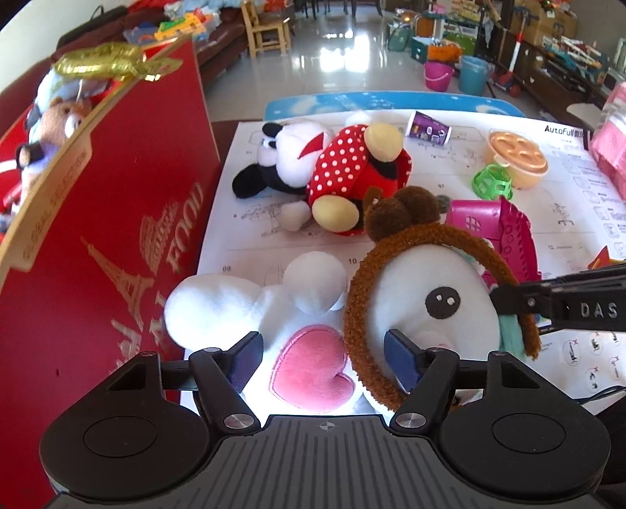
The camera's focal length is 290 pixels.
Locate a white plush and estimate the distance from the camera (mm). (427, 302), 150 millimeters
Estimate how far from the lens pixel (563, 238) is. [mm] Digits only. 306
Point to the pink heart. (309, 368)
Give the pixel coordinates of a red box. (117, 235)
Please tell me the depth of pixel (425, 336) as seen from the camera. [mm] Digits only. 141
